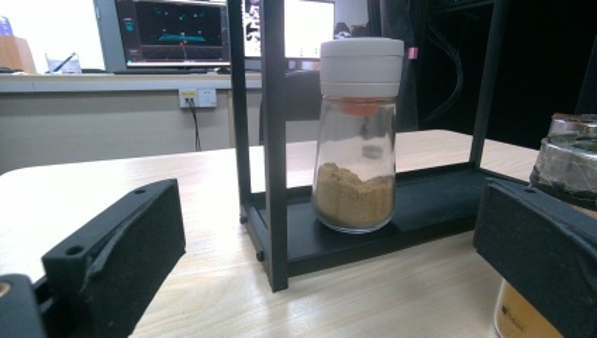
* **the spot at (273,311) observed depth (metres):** 0.2
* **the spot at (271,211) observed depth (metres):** 0.2
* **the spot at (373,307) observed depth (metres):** 0.2
